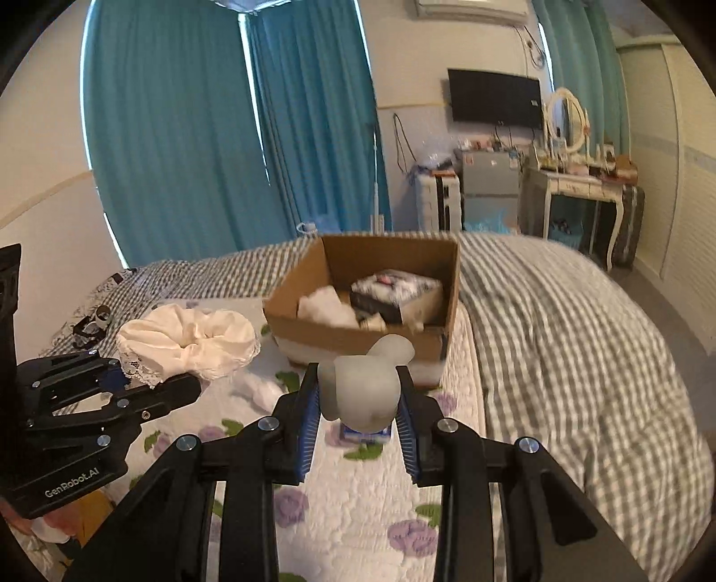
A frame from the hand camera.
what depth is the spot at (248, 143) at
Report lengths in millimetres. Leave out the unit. 1701
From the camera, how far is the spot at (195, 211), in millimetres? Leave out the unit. 1283
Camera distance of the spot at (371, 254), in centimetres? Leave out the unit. 43.2
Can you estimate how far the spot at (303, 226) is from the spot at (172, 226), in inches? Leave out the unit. 31.8
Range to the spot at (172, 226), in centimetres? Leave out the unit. 113.8
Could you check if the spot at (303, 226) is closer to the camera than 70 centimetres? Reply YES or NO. NO
